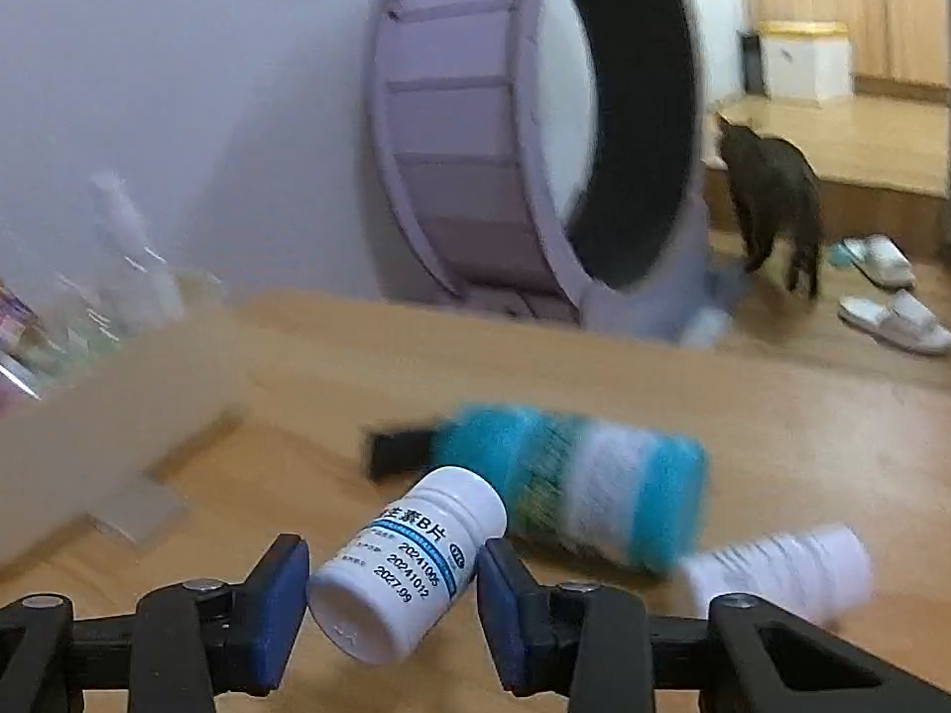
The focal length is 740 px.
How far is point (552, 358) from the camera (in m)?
0.383
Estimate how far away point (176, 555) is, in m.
0.295
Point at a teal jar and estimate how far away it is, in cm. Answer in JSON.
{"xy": [612, 490], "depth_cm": 22.5}
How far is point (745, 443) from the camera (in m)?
0.288
